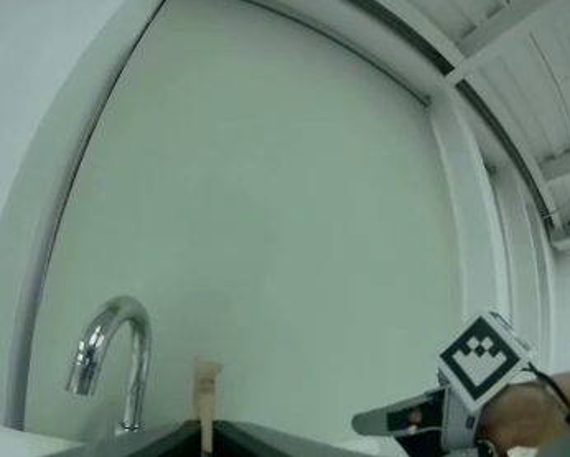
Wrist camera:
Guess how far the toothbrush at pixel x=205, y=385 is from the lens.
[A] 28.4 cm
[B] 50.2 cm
A

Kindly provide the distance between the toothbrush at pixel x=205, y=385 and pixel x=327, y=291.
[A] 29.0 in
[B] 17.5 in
B

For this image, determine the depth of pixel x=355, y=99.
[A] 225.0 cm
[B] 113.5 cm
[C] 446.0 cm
B

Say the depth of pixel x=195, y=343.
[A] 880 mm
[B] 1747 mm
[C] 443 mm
C

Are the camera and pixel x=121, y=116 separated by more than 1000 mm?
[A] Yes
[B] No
B

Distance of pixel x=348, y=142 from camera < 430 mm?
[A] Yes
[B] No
B

